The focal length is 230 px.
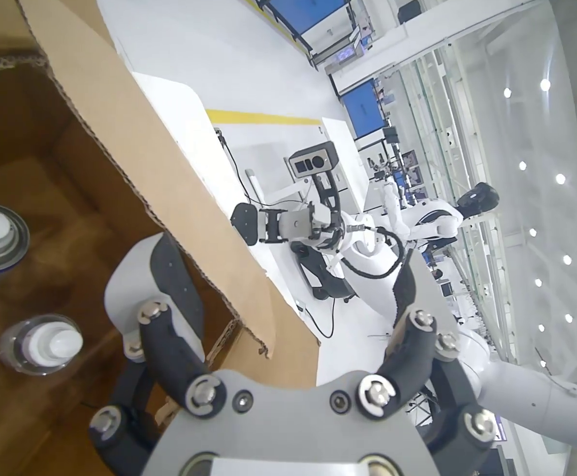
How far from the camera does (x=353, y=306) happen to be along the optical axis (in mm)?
2760

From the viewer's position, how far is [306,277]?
6.559ft

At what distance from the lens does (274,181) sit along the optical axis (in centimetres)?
199.7

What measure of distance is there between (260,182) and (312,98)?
10.343 ft

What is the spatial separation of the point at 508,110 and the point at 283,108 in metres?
7.312

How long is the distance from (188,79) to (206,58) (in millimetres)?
413

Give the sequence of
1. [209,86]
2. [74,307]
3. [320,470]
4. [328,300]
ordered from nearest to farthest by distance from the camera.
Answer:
1. [320,470]
2. [74,307]
3. [209,86]
4. [328,300]

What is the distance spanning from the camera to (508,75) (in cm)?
564.5

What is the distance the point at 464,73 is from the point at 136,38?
325.13 inches

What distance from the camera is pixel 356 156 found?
1896 mm

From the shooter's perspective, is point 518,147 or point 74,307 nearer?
point 74,307

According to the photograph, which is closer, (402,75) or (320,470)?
(320,470)

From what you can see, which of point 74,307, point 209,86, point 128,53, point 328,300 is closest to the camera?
point 74,307

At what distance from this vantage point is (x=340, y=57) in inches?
226.52

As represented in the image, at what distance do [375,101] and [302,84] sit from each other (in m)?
3.752

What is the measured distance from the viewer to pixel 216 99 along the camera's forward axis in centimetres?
160.3

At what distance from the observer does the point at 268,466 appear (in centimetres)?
4.6

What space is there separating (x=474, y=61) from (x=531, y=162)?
3260 mm

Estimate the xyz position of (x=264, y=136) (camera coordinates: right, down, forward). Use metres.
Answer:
(-0.220, -0.913, 2.081)

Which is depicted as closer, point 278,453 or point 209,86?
point 278,453

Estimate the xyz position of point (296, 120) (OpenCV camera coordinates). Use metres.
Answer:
(0.104, -1.526, 2.993)

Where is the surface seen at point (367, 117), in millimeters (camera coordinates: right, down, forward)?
(2296, -3543, 6662)

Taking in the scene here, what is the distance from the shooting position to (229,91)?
5.899 feet
